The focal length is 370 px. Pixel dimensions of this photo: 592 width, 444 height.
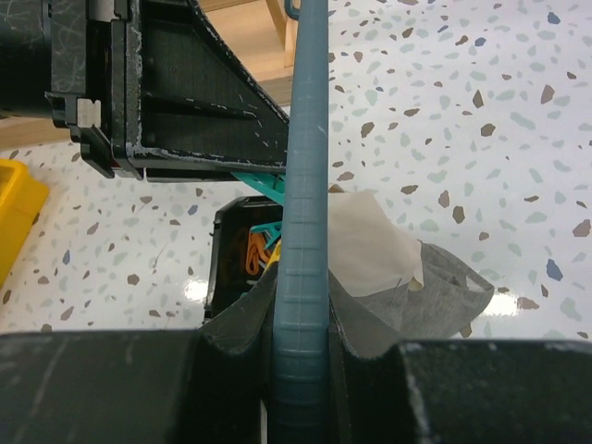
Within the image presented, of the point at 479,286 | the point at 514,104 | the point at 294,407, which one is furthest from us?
the point at 514,104

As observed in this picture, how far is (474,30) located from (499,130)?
0.521 feet

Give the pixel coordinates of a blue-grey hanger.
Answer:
(305, 185)

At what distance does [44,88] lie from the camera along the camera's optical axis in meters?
0.134

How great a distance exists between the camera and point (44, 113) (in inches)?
5.61

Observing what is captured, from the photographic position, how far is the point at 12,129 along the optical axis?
1.890 feet

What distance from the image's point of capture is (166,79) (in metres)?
0.144

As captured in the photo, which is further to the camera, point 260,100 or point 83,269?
point 83,269

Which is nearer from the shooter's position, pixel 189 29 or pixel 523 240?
pixel 189 29

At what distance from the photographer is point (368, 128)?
1.518ft

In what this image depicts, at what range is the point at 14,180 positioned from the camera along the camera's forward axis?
502mm

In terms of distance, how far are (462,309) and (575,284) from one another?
0.108 metres

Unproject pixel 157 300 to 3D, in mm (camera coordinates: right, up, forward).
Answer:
(-181, -90, 450)

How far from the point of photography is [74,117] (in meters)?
0.114

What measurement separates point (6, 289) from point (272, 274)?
22.65 inches

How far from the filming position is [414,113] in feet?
1.489

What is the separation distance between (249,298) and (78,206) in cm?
54.5

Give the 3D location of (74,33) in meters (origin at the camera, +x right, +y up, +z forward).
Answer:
(-0.075, 0.064, 0.119)
